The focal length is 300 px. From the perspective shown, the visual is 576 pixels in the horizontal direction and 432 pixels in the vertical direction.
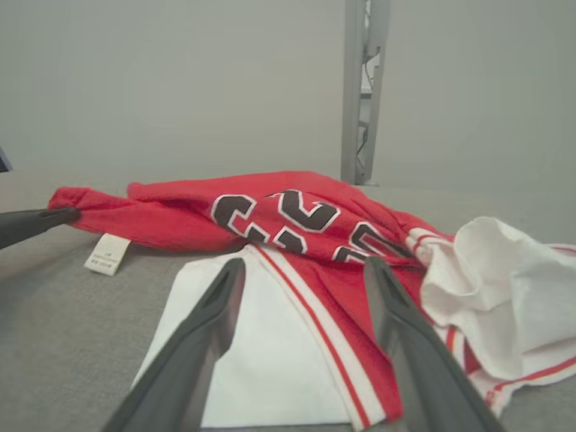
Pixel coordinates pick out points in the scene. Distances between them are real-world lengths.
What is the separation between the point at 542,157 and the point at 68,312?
733mm

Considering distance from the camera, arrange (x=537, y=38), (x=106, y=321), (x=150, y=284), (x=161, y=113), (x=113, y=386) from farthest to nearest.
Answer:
(x=161, y=113) > (x=537, y=38) > (x=150, y=284) > (x=106, y=321) > (x=113, y=386)

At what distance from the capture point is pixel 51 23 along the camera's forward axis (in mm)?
625

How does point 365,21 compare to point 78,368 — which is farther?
point 365,21

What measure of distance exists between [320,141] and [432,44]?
25.2 cm

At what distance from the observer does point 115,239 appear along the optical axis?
0.250 meters

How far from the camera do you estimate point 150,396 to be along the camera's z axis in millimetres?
54

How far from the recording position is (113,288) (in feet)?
0.732

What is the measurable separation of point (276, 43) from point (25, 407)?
59.2 centimetres

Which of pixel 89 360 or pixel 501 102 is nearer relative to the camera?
pixel 89 360

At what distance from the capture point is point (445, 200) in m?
0.351

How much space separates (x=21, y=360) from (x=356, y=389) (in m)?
0.200

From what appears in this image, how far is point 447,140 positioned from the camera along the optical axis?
57.0 cm

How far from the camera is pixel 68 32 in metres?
0.627

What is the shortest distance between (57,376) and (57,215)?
131 millimetres

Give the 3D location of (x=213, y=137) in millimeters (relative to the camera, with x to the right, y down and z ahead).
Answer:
(-163, -171, 668)

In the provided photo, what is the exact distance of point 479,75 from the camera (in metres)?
0.507

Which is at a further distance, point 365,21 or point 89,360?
point 365,21

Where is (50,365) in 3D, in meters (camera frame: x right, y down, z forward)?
(-0.142, 0.089, 0.171)

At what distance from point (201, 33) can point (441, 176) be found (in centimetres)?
54.0

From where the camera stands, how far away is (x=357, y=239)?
8.52 inches

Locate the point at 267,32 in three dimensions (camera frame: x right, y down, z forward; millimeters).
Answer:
(-36, -327, 552)

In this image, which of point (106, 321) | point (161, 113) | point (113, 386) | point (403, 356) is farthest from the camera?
point (161, 113)
